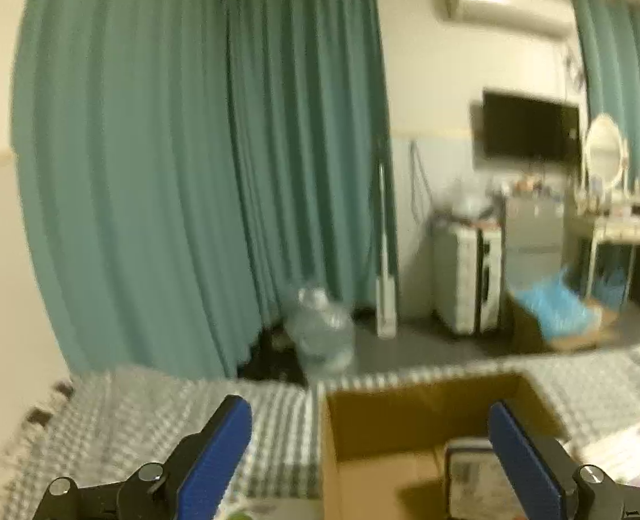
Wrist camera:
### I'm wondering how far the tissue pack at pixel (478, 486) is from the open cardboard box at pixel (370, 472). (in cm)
13.0 centimeters

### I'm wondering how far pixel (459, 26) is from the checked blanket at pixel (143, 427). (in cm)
236.7 centimeters

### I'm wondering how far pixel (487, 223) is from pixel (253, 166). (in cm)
133.6 centimeters

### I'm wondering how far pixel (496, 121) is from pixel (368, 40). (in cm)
90.4 centimeters

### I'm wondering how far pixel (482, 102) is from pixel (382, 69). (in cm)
60.8 centimeters

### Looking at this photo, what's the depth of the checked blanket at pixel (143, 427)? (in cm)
40.8 centimeters

